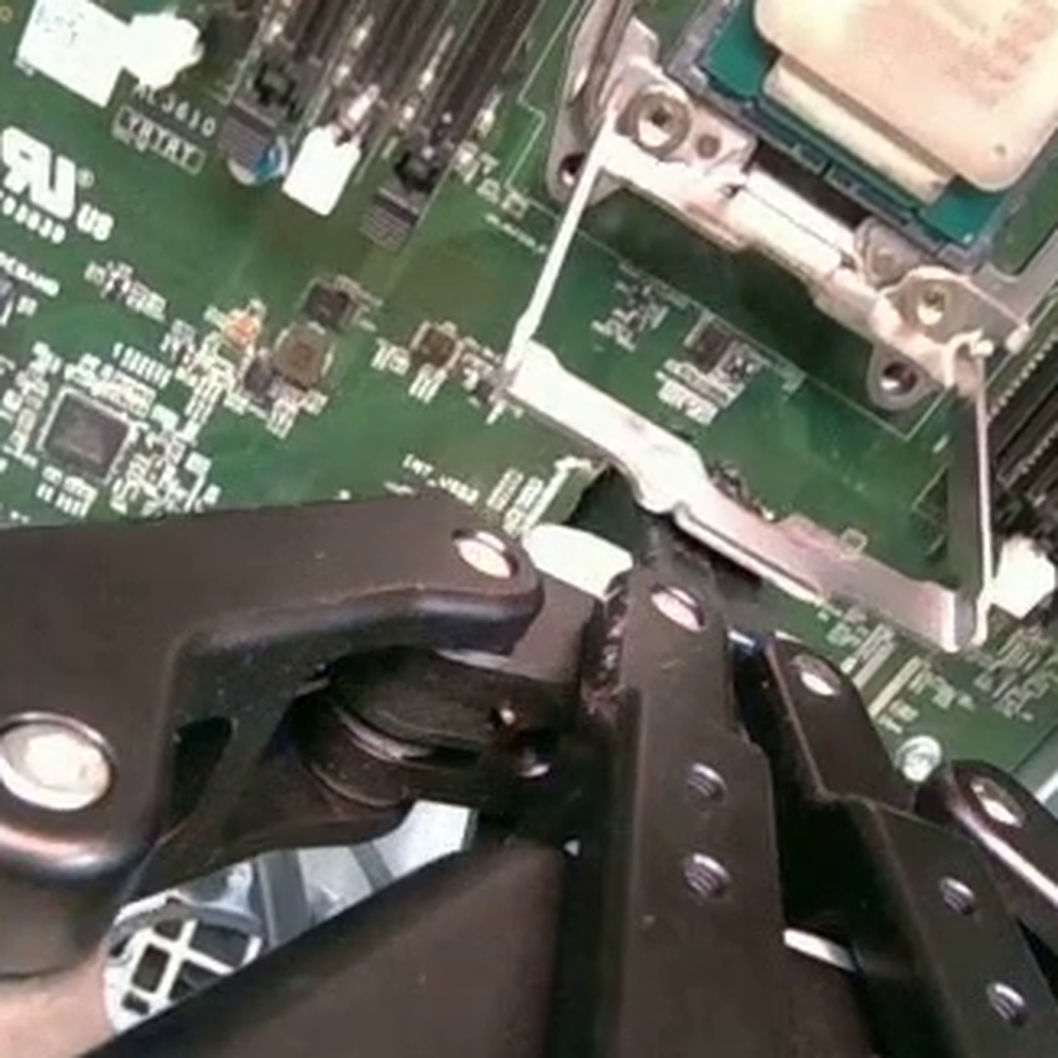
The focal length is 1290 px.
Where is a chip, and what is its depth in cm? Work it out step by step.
Position in the image: (86, 439)
Opposite edges: (48, 420), (121, 456)
Size in pixels = sqrt((121 - 48)^2 + (456 - 420)^2) = 81 px
Physical size ≈ 1.2 cm
Distance = focal length * physical size / size in pixels = 1290 * 1.2 / 81 = 19.1 cm
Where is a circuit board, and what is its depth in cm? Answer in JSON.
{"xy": [180, 342], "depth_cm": 19.2}
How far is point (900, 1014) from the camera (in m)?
0.085
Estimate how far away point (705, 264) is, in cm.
18.5
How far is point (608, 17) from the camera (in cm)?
16.7
